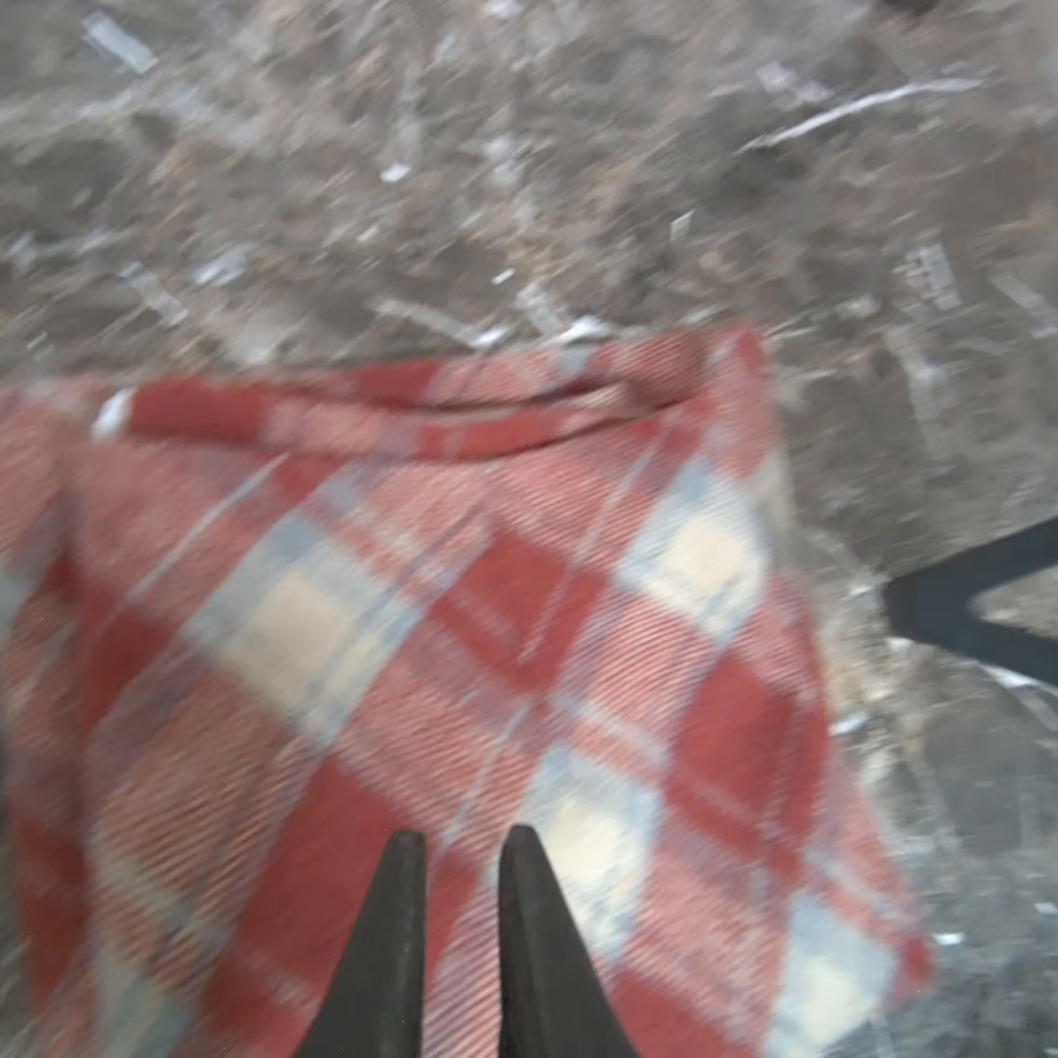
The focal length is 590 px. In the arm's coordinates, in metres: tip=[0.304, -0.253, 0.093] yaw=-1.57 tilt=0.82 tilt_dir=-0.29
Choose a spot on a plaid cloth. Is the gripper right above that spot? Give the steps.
Plaid cloth: at (364, 604)
Spot straight below the gripper: (366, 810)
Gap right in the picture ≈ -0.009 m
Gap up in the picture ≈ 0.050 m
Picture right, in the arm's axes = (cos(yaw), sin(yaw)) = (cos(-1.57), sin(-1.57)) = (0.001, -1.000)
Picture up, in the arm's axes = (-sin(yaw), cos(yaw)) = (1.000, 0.001)
Move = gap right × picture right + gap up × picture up = -0.009 × (0.001, -1.000) + 0.050 × (1.000, 0.001) = (0.050, 0.009) m
New position = tip + move = (0.304, -0.253) + (0.050, 0.009) = (0.354, -0.244) m
Distance to move = √(0.050² + 0.009²) = 0.051 m
Lined up (within 0.02 m)? 0.051 ≥ 0.02, so no
